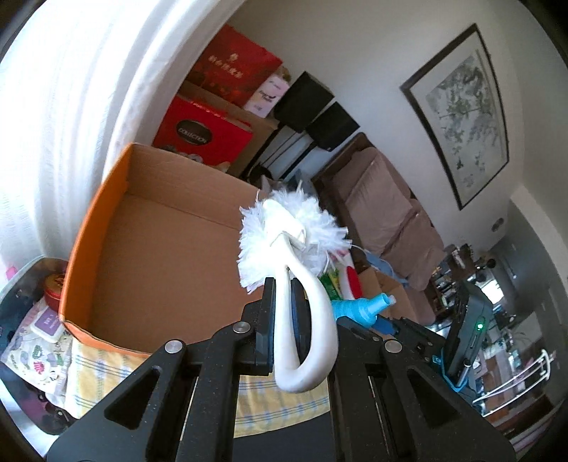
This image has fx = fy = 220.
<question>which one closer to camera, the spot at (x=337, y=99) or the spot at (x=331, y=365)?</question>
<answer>The spot at (x=331, y=365) is closest.</answer>
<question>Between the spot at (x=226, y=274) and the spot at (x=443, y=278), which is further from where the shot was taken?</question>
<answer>It would be the spot at (x=443, y=278).</answer>
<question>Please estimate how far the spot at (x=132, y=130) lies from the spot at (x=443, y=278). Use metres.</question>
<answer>Just about 3.089 m.</answer>
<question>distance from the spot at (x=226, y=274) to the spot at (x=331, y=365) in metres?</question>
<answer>Just about 0.283 m.</answer>
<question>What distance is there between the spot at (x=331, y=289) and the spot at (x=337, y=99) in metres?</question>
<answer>Close to 0.988 m.</answer>
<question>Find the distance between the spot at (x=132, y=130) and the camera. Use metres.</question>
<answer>The spot at (x=132, y=130) sits about 0.242 m away.</answer>
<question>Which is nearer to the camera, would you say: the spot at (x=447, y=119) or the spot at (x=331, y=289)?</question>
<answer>The spot at (x=331, y=289) is nearer.</answer>
